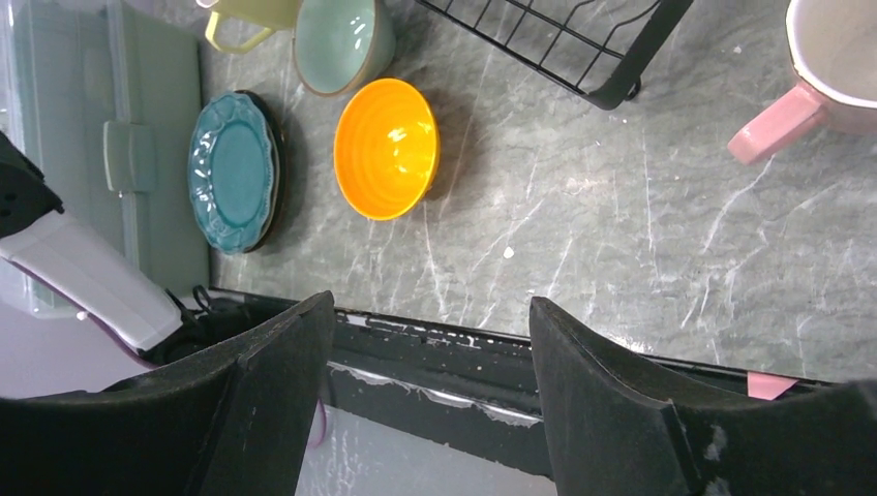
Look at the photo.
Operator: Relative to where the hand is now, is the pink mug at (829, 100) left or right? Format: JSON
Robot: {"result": "right"}
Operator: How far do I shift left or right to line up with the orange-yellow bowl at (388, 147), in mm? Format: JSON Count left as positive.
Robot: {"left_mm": 52}
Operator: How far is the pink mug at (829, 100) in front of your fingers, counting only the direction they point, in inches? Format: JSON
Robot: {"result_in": 3.3}
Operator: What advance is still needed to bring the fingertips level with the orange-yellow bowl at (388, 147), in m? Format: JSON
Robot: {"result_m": 0.275}
